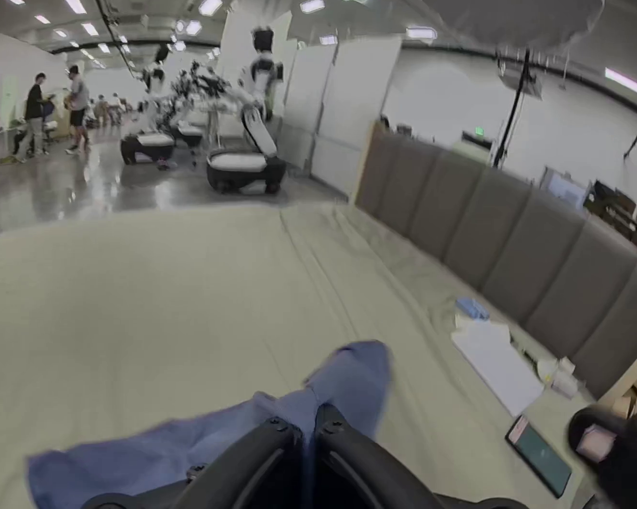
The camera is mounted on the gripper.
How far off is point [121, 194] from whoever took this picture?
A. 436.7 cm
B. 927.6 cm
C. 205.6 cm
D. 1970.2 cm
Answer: C
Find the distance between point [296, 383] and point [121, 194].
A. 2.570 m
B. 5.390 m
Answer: A
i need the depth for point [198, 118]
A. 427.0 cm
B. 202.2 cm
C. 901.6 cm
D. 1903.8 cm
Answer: A
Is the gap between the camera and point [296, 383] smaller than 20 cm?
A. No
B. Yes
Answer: A
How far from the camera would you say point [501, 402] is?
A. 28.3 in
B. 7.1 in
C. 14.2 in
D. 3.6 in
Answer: C
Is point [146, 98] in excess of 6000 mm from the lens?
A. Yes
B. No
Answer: B
